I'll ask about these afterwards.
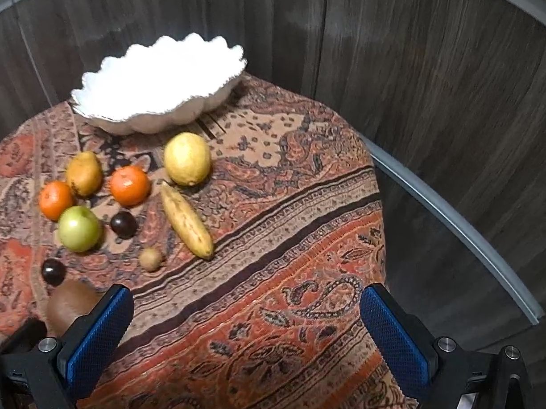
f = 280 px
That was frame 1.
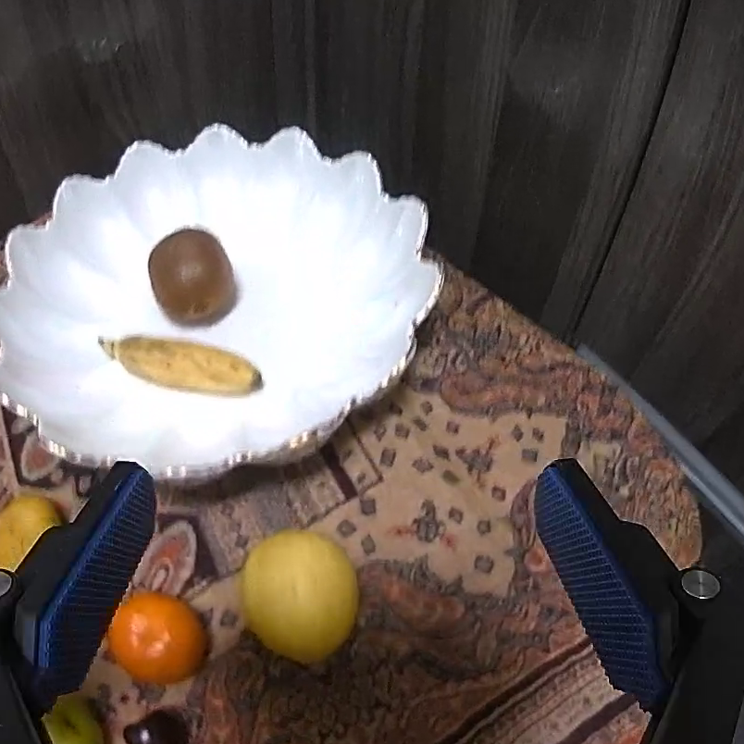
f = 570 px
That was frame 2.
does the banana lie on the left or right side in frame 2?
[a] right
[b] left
[b]
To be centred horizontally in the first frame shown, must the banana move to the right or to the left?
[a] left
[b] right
[b]
